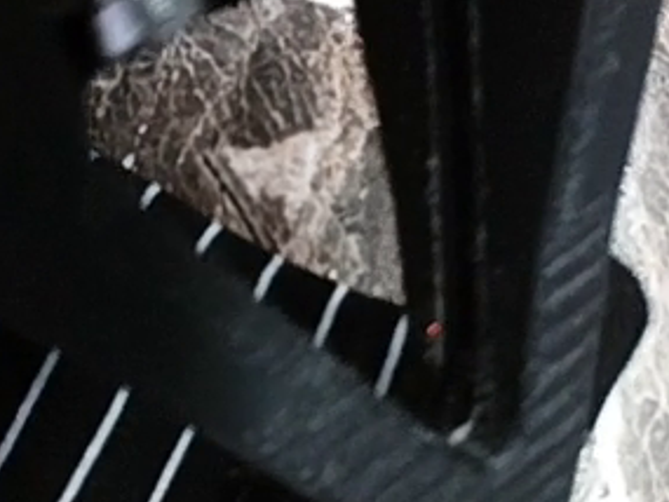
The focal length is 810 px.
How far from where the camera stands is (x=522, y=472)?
0.071m

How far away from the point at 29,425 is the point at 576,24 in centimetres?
9.2

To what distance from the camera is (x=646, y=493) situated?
0.384 feet

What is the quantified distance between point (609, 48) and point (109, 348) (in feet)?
0.127

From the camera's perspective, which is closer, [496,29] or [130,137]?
[496,29]

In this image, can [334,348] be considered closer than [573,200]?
No

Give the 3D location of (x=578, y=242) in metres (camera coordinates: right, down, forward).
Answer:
(0.019, -0.001, 0.061)

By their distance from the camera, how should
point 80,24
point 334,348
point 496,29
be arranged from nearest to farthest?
point 80,24, point 496,29, point 334,348

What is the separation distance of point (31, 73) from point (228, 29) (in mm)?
103

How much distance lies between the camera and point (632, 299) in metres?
0.124

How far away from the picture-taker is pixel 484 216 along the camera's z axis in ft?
0.202

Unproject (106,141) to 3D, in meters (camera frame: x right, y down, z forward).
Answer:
(-0.036, -0.017, 0.125)

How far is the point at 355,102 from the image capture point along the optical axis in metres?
0.130

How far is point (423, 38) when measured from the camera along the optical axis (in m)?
0.058

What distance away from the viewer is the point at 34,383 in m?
0.109

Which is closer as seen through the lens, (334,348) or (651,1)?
(651,1)

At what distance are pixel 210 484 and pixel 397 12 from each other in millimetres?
74

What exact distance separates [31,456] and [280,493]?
0.036 metres

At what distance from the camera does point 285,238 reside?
0.124 m

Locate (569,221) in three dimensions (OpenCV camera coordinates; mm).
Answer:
(18, -2, 60)

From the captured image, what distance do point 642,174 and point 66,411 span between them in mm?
100

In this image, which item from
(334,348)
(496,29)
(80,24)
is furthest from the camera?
(334,348)

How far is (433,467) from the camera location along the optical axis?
6.4 cm
